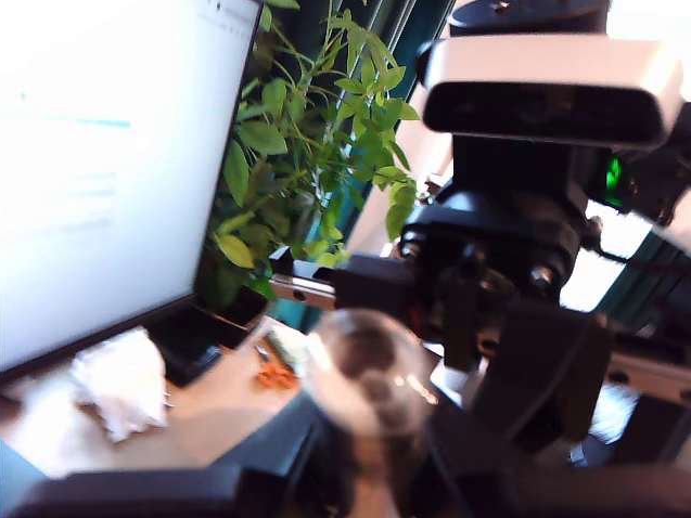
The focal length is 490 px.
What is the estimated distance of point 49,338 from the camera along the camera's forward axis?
0.39m

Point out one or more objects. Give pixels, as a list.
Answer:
- shiny round cap [367, 373]

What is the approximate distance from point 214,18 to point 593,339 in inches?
16.10

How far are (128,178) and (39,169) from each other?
0.08 metres

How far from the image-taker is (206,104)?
46.0 cm

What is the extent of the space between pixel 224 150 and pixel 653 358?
1.454ft

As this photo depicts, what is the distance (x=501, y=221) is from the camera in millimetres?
186

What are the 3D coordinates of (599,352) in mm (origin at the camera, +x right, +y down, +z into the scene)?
(77, 29, 147)

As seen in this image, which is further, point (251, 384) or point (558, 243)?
point (251, 384)

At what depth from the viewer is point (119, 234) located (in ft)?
1.37

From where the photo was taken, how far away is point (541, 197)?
0.20 metres

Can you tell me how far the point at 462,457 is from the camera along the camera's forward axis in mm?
80

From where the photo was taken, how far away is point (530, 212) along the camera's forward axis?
0.19 m

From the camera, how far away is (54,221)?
34.8 centimetres

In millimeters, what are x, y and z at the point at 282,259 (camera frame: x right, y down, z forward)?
(-29, 0, 224)

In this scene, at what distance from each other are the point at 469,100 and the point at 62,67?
0.897ft

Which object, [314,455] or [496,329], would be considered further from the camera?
[496,329]

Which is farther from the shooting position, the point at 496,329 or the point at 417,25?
the point at 417,25
